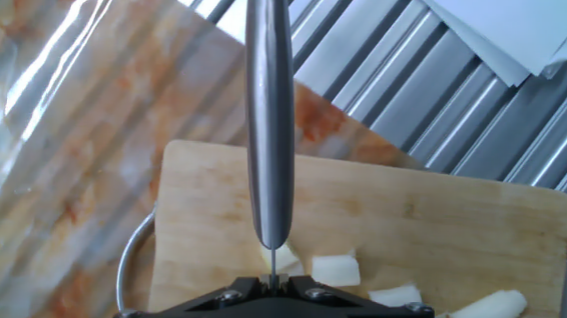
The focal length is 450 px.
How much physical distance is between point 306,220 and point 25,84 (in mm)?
267

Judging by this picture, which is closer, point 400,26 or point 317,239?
point 317,239

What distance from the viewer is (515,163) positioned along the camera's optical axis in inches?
15.27

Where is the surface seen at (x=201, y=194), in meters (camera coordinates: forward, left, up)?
(0.369, 0.067, -0.029)

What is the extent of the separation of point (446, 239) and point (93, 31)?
34.4 centimetres

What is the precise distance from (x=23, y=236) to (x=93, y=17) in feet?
0.647

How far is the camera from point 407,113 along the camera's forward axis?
0.390 m

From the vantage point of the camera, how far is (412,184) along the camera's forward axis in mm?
367

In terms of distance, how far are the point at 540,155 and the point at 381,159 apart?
135mm

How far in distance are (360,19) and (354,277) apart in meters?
0.217

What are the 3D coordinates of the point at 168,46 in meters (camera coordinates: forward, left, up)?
(0.391, 0.099, 0.097)

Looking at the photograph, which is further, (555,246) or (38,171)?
(38,171)

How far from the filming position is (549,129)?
0.388 metres

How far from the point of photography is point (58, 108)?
0.391m

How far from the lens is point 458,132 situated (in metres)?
0.389

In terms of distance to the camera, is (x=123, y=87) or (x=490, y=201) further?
(x=123, y=87)

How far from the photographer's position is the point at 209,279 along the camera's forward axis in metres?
0.368

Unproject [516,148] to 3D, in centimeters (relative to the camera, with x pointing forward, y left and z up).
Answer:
(38.8, -19.8, 0.9)

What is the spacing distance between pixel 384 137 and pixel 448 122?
0.184 feet

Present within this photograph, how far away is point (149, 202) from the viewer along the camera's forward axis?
388 millimetres

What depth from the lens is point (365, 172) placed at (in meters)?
0.368
